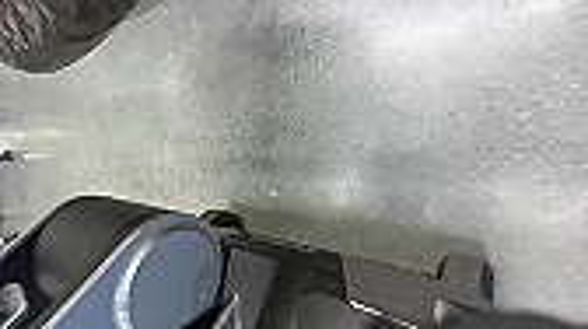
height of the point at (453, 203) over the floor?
0 millimetres.
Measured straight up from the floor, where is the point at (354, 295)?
245 millimetres.
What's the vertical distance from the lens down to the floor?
629 millimetres.
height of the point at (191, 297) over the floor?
425 millimetres.
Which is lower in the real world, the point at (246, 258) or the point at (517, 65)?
The point at (517, 65).
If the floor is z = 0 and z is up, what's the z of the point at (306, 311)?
265 millimetres.
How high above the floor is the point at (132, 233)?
480 millimetres.
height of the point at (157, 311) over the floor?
466 millimetres.
